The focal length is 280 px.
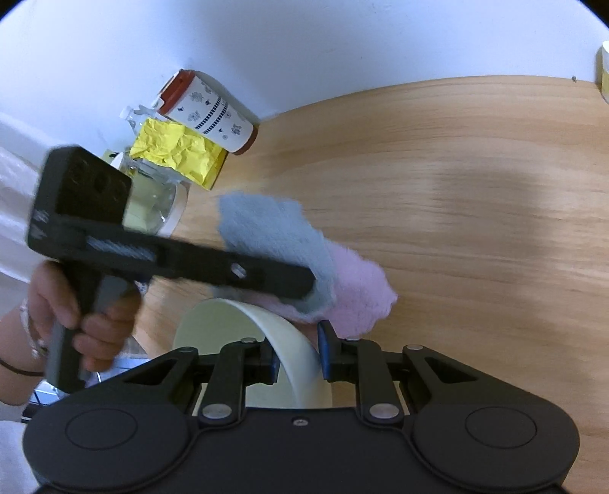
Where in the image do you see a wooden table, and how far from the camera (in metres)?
[457, 228], 0.216 metres

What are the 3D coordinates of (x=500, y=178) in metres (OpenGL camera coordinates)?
(0.178, 0.074, -0.197)

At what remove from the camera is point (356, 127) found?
0.324 m

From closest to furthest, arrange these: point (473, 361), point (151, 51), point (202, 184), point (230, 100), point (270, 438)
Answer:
point (270, 438)
point (473, 361)
point (151, 51)
point (230, 100)
point (202, 184)

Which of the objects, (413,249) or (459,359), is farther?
(413,249)

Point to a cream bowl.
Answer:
(265, 334)

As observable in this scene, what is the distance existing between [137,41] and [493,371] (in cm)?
59.6

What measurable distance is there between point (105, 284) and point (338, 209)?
238 millimetres

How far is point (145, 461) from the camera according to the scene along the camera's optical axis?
1.47 inches

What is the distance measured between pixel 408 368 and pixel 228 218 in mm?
108

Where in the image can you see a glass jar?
[157, 205]

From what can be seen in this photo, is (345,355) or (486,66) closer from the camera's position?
(345,355)

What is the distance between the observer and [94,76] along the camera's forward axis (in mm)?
368

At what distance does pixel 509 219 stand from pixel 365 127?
0.205 metres

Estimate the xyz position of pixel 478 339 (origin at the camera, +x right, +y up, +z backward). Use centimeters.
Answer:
(13.7, -5.9, -18.0)

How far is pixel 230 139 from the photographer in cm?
44.4

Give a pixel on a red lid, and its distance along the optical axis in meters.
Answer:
(176,92), 0.341 meters

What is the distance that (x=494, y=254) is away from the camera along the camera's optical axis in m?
0.189

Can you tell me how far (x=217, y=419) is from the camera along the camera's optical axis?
0.052m

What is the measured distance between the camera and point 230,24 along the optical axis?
0.263 m

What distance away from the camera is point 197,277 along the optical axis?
0.366 ft
